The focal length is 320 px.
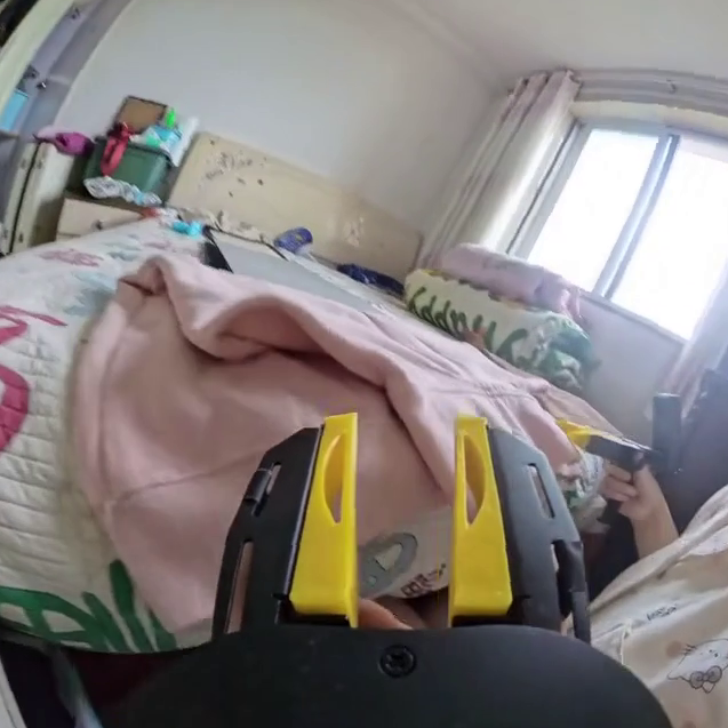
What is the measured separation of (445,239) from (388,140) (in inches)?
53.27

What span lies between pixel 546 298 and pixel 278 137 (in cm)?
292.8

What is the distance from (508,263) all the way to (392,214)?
2.091 meters

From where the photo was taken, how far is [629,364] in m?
1.719

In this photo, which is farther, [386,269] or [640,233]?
[386,269]

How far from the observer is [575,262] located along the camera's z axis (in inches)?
99.55

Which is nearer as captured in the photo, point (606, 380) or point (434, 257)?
point (606, 380)

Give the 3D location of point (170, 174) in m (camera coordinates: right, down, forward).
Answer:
(-1.828, -1.802, 2.479)

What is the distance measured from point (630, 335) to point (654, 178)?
5.504 feet

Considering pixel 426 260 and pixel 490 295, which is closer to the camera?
pixel 490 295

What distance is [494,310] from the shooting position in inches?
69.06

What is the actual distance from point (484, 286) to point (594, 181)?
6.563 feet

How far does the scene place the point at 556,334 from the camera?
59.79 inches

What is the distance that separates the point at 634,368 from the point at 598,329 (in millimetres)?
420

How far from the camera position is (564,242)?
2669mm

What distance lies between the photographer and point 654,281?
1.858m

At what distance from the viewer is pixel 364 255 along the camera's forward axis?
11.882 ft

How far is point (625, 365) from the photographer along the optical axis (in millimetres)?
1739

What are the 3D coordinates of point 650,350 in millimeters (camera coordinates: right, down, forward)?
(1891, -167, 1604)

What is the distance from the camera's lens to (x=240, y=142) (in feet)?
8.753

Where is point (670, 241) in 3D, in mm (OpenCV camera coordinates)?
(2400, -1122, 1755)
